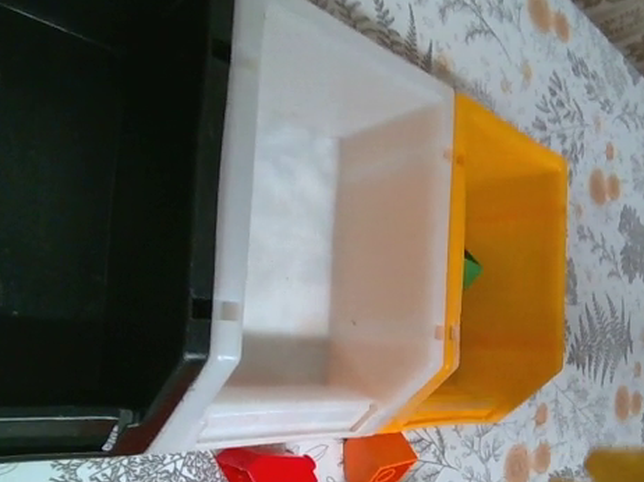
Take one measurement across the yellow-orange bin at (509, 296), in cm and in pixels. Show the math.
Real size ≈ 18.0 cm
Edges: (465, 424), (530, 139)
Apparent size = sqrt((530 - 465)^2 + (424 - 139)^2) = 292 px
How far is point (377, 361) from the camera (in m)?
0.284
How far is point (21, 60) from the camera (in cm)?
20.7
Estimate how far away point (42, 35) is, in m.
0.212
